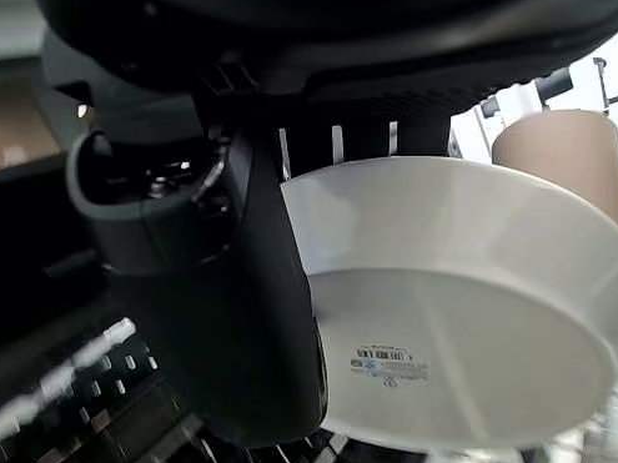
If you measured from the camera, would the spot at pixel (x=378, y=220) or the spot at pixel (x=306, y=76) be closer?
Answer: The spot at pixel (x=306, y=76).
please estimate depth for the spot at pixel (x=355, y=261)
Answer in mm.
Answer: 96 millimetres.
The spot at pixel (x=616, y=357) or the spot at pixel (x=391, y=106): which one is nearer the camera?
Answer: The spot at pixel (x=391, y=106).
